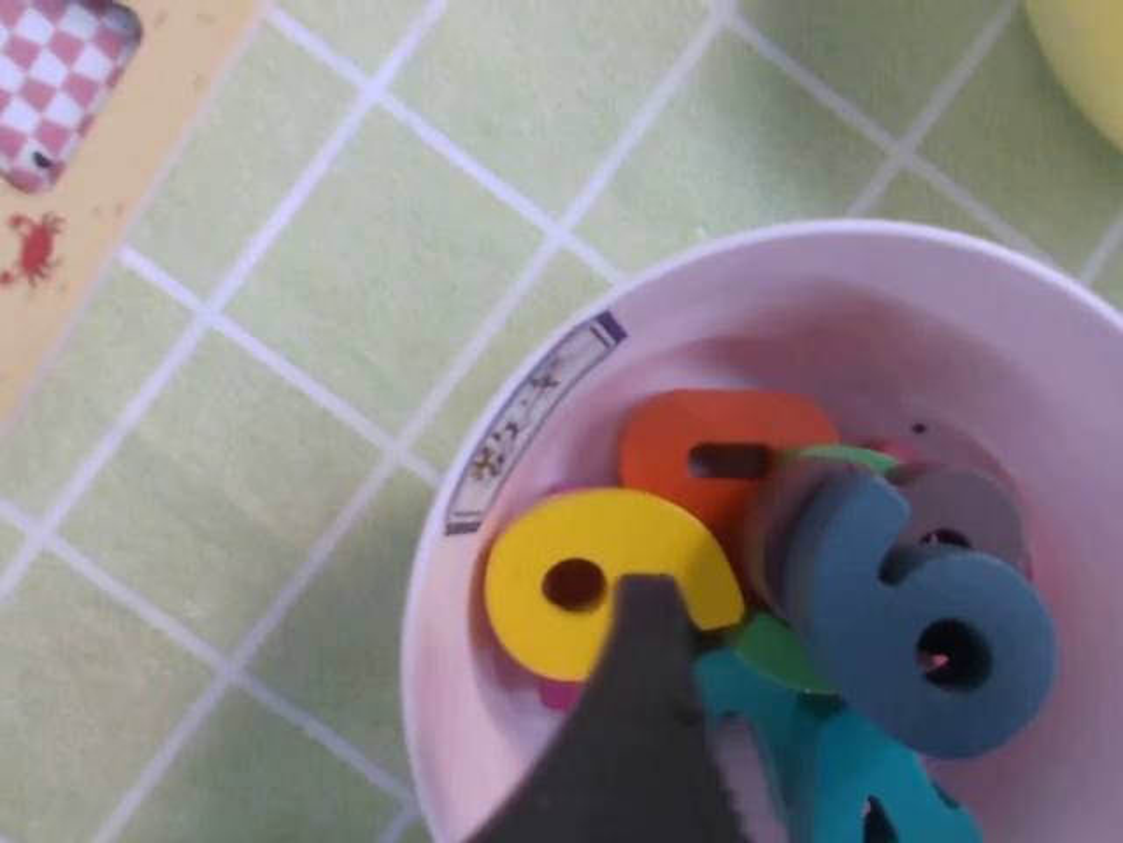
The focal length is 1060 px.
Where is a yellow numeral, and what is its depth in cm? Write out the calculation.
Location: (597, 571)
Edge pixels: (490, 617), (712, 536)
Size in pixels = √((712 - 490)² + (617 - 536)²) = 236 px
Actual size ≈ 3.7 cm
Depth = focal length × actual size / size in pixels = 1060 × 3.7 / 236 = 16.6 cm
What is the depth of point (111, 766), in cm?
19.4
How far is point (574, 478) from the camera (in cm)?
17.9
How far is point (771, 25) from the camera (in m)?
0.20
